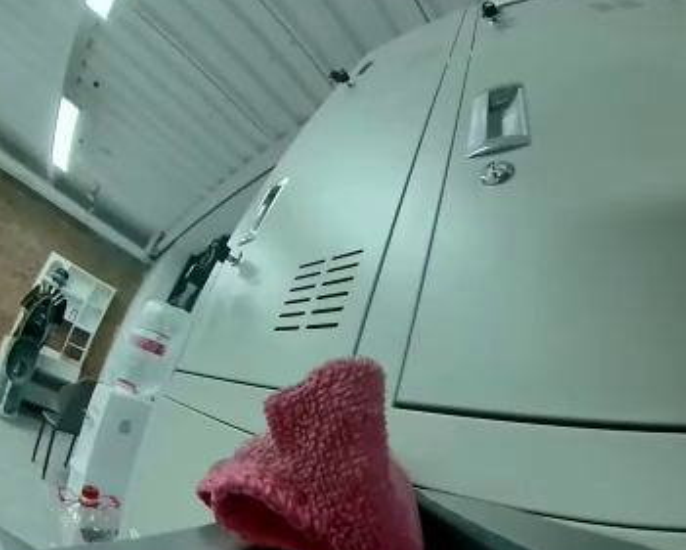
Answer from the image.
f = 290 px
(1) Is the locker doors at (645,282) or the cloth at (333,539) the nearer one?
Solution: the cloth
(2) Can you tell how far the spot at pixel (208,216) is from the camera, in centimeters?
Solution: about 316.1 cm
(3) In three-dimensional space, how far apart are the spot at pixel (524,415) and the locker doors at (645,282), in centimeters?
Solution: about 7.3 cm
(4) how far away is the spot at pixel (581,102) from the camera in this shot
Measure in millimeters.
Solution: about 163 mm
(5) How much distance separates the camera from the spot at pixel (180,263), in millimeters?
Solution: about 3765 mm
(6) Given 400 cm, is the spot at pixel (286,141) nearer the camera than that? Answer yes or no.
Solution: yes
